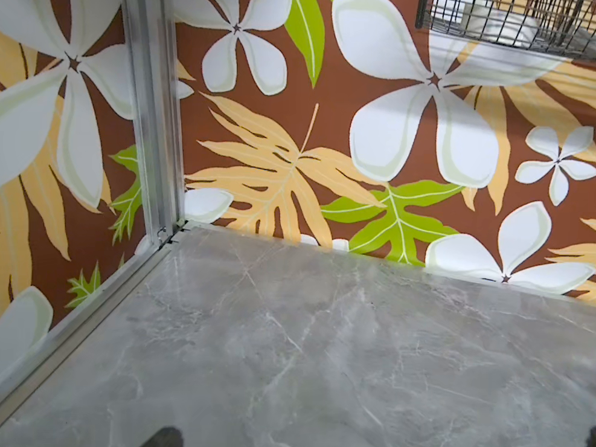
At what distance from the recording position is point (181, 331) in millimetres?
413

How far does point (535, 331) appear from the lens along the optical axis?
1.376ft

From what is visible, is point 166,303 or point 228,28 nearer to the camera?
point 166,303

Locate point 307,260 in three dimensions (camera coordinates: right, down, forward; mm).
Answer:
(16, 43, 518)

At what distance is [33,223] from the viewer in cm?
42.2

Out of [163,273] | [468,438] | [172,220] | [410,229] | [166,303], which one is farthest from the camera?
[172,220]

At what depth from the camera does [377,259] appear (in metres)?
0.535

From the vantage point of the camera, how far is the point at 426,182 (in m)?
0.500

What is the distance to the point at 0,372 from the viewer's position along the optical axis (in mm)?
423

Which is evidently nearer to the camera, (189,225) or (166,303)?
(166,303)

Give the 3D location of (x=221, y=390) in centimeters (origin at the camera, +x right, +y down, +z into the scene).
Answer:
(-5.9, 13.0, 35.8)

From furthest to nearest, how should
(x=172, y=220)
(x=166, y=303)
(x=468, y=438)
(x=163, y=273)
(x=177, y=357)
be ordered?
(x=172, y=220) → (x=163, y=273) → (x=166, y=303) → (x=177, y=357) → (x=468, y=438)

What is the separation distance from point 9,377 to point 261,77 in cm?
36.7

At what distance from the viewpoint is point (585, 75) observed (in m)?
0.394

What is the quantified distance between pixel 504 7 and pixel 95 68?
421mm

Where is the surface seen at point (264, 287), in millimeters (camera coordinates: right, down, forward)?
(-33, 66, 471)

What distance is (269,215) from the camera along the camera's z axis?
58.5cm

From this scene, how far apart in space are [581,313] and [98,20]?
617 mm

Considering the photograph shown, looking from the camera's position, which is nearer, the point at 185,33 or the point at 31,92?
the point at 31,92

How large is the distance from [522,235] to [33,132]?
0.532 meters

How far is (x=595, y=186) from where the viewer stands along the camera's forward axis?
1.434 feet

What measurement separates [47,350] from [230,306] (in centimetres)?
17.4

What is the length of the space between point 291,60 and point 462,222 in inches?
11.26
